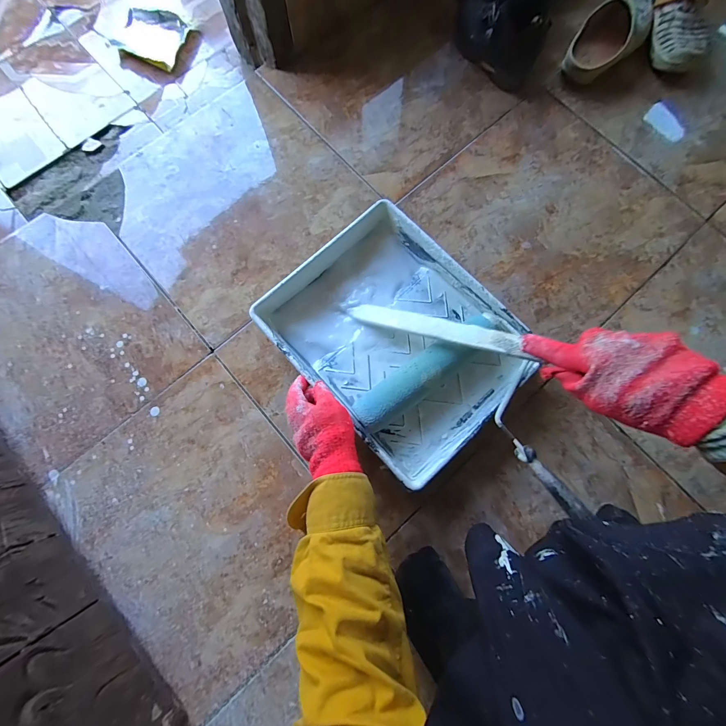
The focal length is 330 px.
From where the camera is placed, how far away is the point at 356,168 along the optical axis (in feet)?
1.999

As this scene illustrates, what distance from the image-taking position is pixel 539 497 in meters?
0.493

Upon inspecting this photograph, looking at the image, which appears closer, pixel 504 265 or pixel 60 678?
pixel 60 678

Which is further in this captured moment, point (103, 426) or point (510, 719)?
point (103, 426)

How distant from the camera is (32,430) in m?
0.511

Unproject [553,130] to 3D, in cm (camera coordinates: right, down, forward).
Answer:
(36.4, -44.6, 62.5)

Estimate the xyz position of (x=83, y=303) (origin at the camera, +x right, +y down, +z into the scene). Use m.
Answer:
(-0.474, -0.101, 0.553)

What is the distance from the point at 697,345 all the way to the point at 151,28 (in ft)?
4.112

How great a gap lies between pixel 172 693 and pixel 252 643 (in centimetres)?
11.8

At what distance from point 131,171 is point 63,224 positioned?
0.499 feet

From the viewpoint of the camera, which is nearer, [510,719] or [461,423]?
[510,719]

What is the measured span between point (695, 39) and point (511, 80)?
34.3cm

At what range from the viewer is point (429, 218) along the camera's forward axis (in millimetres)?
590

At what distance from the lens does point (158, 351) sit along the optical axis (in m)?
0.538

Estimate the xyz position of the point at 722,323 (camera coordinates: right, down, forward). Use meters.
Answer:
(0.607, -0.067, 0.552)

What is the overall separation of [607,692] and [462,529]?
353 millimetres

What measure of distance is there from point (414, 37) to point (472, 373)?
71.2cm

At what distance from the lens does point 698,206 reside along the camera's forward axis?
0.598 m

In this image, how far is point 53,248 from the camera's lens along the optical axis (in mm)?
570

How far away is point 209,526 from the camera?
483 millimetres

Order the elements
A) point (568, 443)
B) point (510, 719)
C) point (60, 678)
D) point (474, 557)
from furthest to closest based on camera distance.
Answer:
point (568, 443) → point (60, 678) → point (474, 557) → point (510, 719)

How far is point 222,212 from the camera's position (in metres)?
0.591

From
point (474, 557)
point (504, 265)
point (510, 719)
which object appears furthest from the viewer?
point (504, 265)
